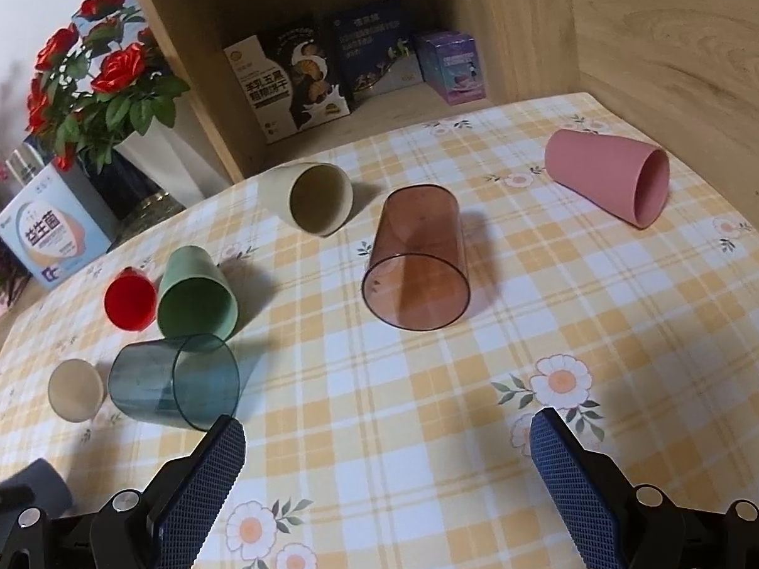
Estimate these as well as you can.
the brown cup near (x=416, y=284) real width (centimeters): 5.9
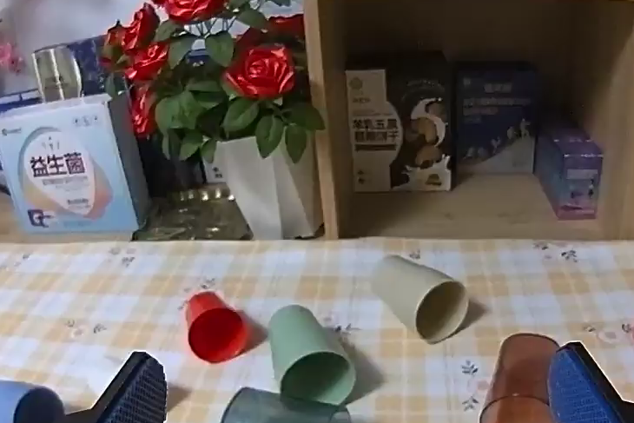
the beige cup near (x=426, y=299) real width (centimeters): 6.3
